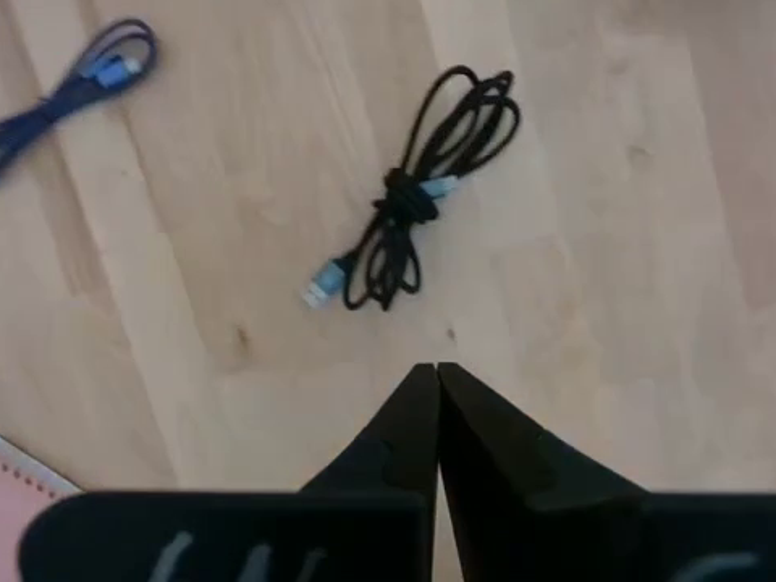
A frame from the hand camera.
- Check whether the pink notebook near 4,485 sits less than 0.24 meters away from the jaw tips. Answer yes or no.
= No
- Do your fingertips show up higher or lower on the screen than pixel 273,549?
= Higher
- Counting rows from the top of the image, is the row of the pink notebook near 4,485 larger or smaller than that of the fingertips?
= Larger
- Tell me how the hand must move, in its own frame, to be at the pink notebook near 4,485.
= Left: 0.261 meters / down: 0.183 meters / forward: 0.177 meters
